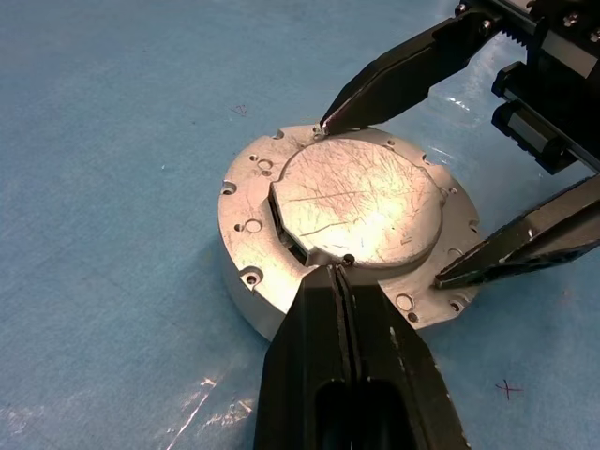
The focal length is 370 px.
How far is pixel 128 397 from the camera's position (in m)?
0.110

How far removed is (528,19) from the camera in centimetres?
12.5

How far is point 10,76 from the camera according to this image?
191 millimetres

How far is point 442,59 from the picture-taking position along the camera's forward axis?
0.141 m

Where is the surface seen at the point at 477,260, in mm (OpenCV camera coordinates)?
(52, 9, 108)

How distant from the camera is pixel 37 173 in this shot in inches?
6.03

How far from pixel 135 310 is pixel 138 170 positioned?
68mm

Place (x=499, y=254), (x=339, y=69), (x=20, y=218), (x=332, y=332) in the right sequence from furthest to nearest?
(x=339, y=69) > (x=20, y=218) > (x=499, y=254) > (x=332, y=332)

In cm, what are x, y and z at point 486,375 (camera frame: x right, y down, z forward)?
(6.6, 5.2, 13.2)

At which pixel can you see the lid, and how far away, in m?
(361, 202), 0.117 m

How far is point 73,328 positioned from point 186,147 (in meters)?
0.095

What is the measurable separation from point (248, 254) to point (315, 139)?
0.189 feet

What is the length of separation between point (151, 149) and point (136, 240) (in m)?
0.051

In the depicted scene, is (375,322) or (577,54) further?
(577,54)

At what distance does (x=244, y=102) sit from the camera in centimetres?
21.0

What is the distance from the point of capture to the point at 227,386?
0.118 m

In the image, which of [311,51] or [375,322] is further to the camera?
[311,51]

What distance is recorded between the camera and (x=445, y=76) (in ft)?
0.481
